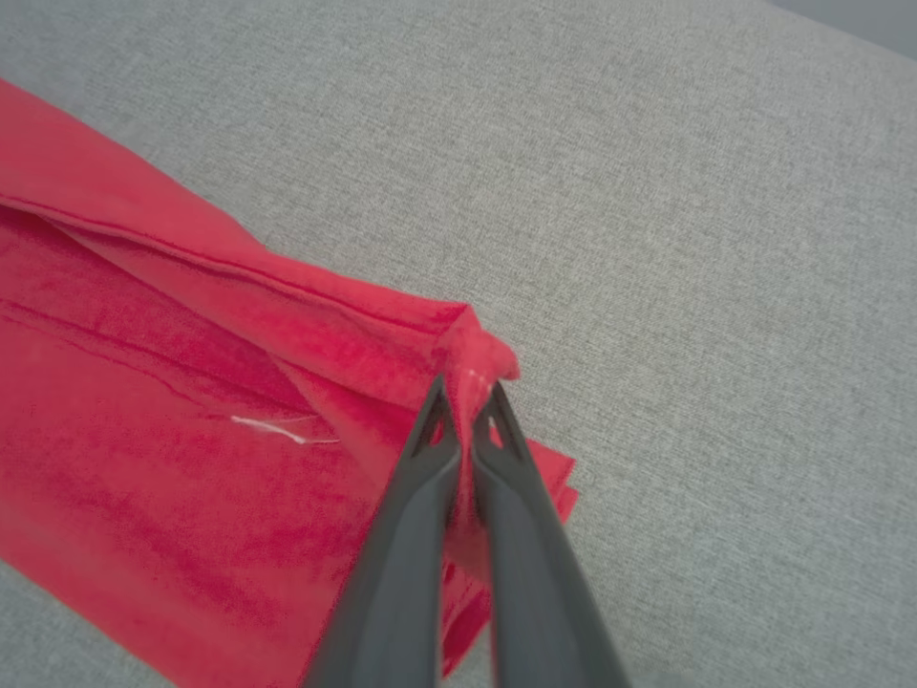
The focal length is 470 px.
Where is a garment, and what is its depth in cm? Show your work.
Pixel: (77, 401)
Edge pixels: (24, 574), (216, 208)
Apparent size = sqrt((216 - 24)^2 + (574 - 208)^2) = 413 px
Physical size ≈ 15.0 cm
Depth = focal length * physical size / apparent size = 470 * 15.0 / 413 = 17.1 cm
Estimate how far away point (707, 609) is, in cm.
15.2
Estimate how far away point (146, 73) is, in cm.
21.2
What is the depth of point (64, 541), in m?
0.162
